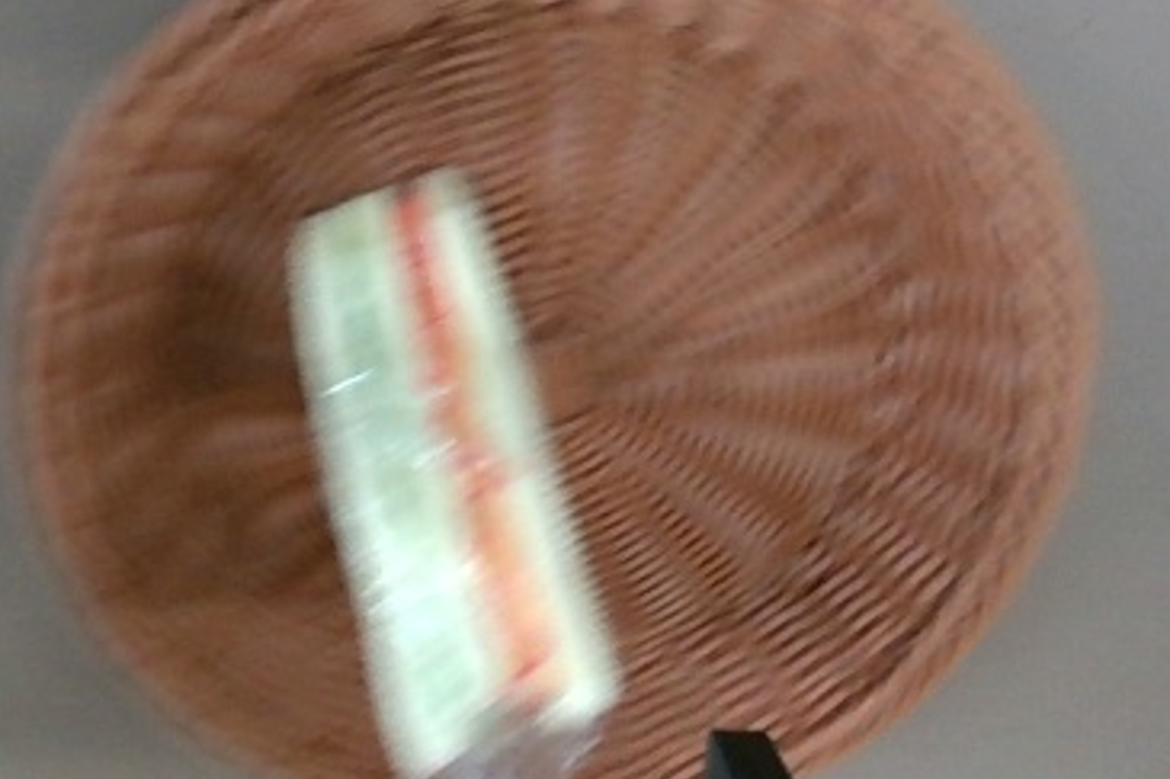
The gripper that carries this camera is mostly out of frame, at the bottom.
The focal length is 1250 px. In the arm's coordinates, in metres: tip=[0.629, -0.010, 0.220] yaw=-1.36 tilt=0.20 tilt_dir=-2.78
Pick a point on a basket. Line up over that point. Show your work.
Basket: at (822, 302)
Going straight down, the gripper lands at: (369, 325)
Offset right in the picture ≈ 0.134 m
Offset up in the picture ≈ -0.013 m
Picture right, in the arm's axes = (cos(yaw), sin(yaw)) = (cos(-1.36), sin(-1.36)) = (0.209, -0.978)
Picture up, in the arm's axes = (-sin(yaw), cos(yaw)) = (0.978, 0.209)
Move = offset right × picture right + offset up × picture up = 0.134 × (0.209, -0.978) + (-0.013) × (0.978, 0.209) = (0.015, -0.134) m
New position = tip + move = (0.629, -0.010) + (0.015, -0.134) = (0.644, -0.144) m
Distance to move = √(0.015² + (-0.134)²) = 0.135 m
Lined up before the move (within 0.02 m)? 0.135 ≥ 0.02, so no
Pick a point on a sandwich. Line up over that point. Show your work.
Sandwich: at (440, 479)
Going straight down, the gripper lands at: (369, 325)
Offset right in the picture ≈ 0.017 m
Offset up in the picture ≈ -0.030 m
Picture right, in the arm's axes = (cos(yaw), sin(yaw)) = (cos(-1.36), sin(-1.36)) = (0.209, -0.978)
Picture up, in the arm's axes = (-sin(yaw), cos(yaw)) = (0.978, 0.209)
Move = offset right × picture right + offset up × picture up = 0.017 × (0.209, -0.978) + (-0.030) × (0.978, 0.209) = (-0.026, -0.023) m
New position = tip + move = (0.629, -0.010) + (-0.026, -0.023) = (0.603, -0.033) m
Distance to move = √((-0.026)² + (-0.023)²) = 0.035 m
Lined up before the move (within 0.02 m)? 0.035 ≥ 0.02, so no
